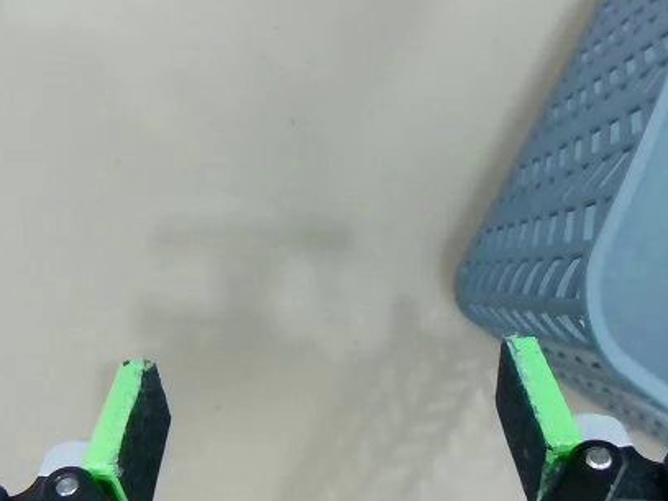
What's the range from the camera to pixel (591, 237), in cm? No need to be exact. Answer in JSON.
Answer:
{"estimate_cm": 14}
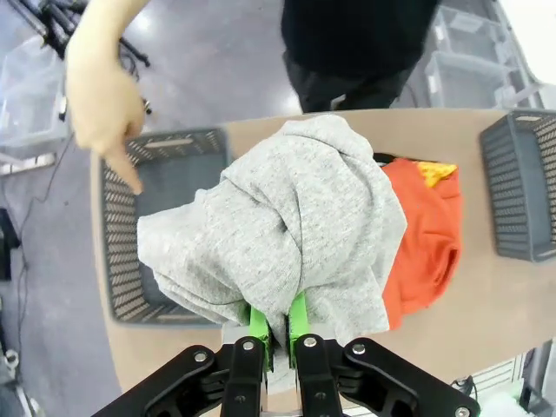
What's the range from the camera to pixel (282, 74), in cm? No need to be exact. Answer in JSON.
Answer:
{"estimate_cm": 151}
